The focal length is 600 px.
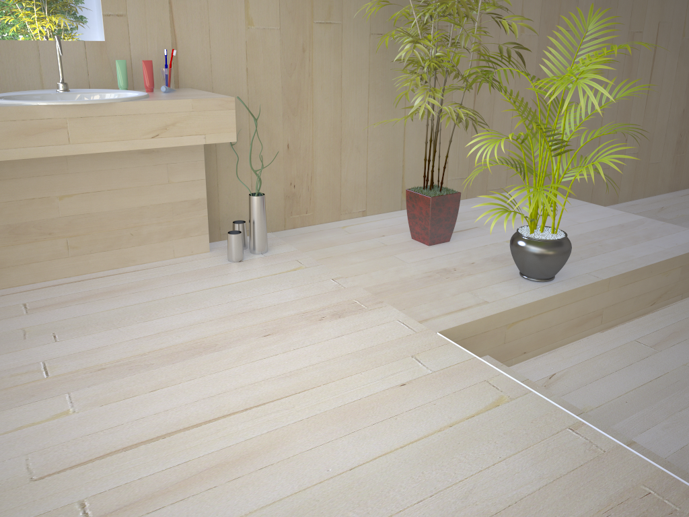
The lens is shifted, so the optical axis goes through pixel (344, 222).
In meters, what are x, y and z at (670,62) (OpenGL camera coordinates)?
(2.65, 1.30, -4.83)

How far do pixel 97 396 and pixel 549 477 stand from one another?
125cm

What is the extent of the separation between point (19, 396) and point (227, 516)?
0.82m

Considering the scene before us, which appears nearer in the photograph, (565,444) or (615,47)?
(565,444)

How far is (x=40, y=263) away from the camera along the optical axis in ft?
8.21

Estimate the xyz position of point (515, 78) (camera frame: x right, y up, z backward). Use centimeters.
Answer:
(113, 95, -393)

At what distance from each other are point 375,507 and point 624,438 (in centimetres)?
95

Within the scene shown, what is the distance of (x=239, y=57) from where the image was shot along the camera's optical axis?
113 inches

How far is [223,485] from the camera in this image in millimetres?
1383

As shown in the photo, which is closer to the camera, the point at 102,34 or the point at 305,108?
the point at 102,34

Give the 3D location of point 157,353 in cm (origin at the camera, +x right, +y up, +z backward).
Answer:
(-62, -43, -196)

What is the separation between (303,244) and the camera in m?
3.04

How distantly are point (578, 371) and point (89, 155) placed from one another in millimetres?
2198

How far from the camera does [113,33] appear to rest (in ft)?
8.38

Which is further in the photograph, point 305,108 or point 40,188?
point 305,108

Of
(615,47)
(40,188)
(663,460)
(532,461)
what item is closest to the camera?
(532,461)

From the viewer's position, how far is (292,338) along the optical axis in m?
2.07

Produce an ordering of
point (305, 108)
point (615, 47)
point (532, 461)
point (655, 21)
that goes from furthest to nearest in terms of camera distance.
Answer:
point (655, 21) > point (305, 108) > point (615, 47) > point (532, 461)

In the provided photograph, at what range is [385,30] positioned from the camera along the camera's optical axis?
3293 millimetres

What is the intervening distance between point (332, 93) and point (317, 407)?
1952mm

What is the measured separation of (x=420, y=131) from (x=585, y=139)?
1.61 meters

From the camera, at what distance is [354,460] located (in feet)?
4.84

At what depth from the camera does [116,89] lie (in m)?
2.48
